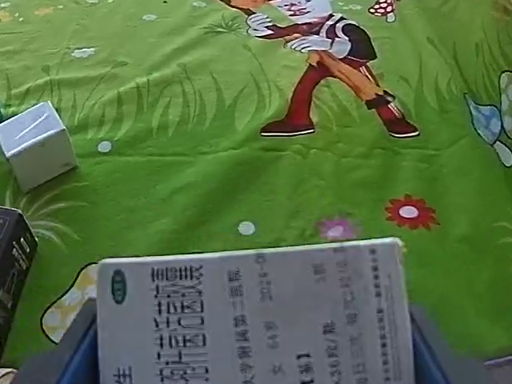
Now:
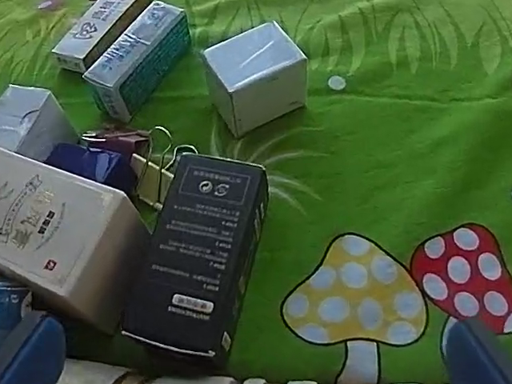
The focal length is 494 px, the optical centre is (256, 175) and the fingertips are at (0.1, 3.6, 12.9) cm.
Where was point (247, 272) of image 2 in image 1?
[14, 291]
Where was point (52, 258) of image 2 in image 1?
out of view
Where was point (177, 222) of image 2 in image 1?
out of view
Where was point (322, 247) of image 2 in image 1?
[73, 274]
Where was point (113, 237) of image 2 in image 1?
out of view
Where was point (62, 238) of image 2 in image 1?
out of view
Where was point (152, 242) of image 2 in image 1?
out of view
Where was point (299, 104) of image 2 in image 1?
[72, 165]
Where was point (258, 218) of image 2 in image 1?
[18, 249]
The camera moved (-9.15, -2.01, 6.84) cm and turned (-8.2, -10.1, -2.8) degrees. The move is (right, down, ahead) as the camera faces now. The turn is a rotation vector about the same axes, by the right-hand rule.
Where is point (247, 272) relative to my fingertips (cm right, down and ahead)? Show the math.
Match in image 1: (14, 291)
Lens distortion: too large to triangulate
Estimated depth ≈ 21.3 cm
Right of the camera = (x - centre x) × depth / focal length = (247 - 256) × 21.3 / 494 = -0.4 cm
Down from the camera = (y - centre y) × depth / focal length = (272 - 175) × 21.3 / 494 = 4.2 cm
Offset = (right, down, depth) - fingertips = (-0.4, 4.2, 21.3) - (0.1, 3.6, 12.9) = (-0.5, 0.6, 8.4) cm
If I closed now, would that point be between the fingertips? no
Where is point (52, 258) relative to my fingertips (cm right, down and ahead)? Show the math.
Match in image 1: out of view, so can't triangulate
Estimated depth ≈ 18.2 cm
Right of the camera ≈ -8.1 cm
Down from the camera ≈ 3.3 cm
Offset = (right, down, depth) - fingertips = (-8.1, 3.3, 18.2) - (0.1, 3.6, 12.9) = (-8.2, -0.3, 5.3) cm
If I closed now, would that point be between the fingertips? no
